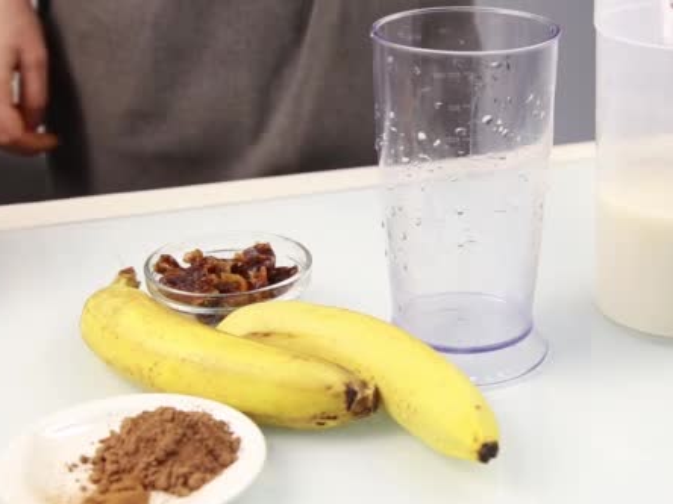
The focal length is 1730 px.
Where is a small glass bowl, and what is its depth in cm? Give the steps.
Position in the image: (228, 250)
Edge pixels: (146, 286), (309, 262)
Apparent size = √((309 − 146)² + (286 − 262)²) = 165 px
Real size ≈ 8.7 cm
Distance from the camera = focal length × real size / apparent size = 1730 × 8.7 / 165 = 91.2 cm
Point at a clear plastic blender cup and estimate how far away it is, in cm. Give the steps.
Position in the image: (467, 177)
Edge pixels: (458, 8), (479, 383)
Apparent size = √((479 − 458)² + (383 − 8)²) = 376 px
Real size ≈ 19.0 cm
Distance from the camera = focal length × real size / apparent size = 1730 × 19.0 / 376 = 87.4 cm
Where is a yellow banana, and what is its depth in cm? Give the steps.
Position in the image: (217, 364)
Edge pixels: (84, 315), (372, 412)
Apparent size = √((372 − 84)² + (412 − 315)²) = 304 px
Real size ≈ 14.3 cm
Distance from the camera = focal length × real size / apparent size = 1730 × 14.3 / 304 = 81.4 cm
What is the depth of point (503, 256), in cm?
88.3
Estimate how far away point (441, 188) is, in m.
0.88
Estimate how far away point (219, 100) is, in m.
1.25
